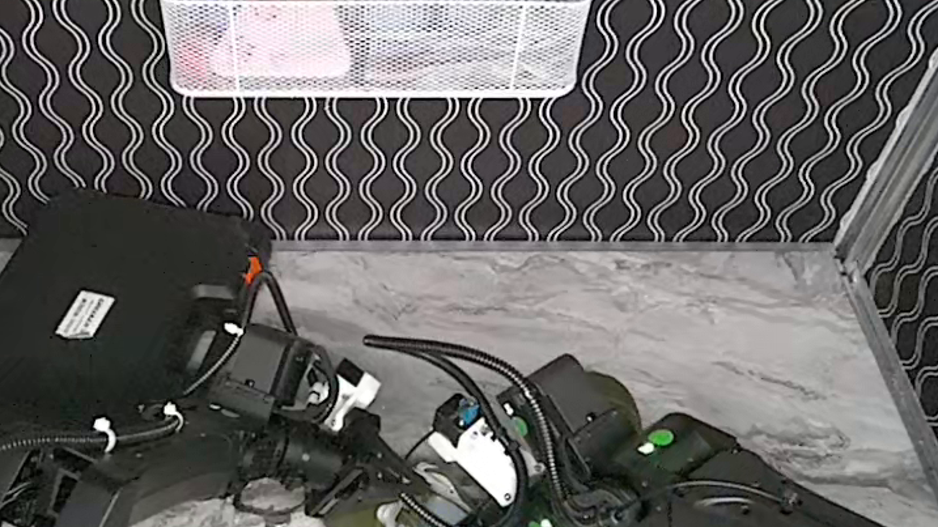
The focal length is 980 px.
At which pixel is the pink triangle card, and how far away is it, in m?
(288, 24), 0.881 m
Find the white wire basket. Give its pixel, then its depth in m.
(407, 13), 1.302 m
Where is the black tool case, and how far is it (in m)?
(83, 334), 1.049 m
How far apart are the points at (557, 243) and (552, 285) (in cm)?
9.1
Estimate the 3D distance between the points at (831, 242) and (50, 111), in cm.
99.3
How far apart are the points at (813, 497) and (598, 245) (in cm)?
74.1
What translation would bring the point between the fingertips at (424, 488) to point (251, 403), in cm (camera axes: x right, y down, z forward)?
-15.2, -8.6, -10.8
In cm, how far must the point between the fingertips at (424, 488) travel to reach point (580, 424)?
27.2
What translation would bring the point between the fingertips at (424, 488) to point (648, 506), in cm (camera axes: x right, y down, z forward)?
11.2, -3.3, -31.2
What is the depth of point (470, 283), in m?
1.201
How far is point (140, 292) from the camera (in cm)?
108.7
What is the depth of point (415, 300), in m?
1.176
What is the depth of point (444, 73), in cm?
92.1
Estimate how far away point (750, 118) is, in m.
1.130
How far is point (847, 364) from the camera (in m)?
1.127
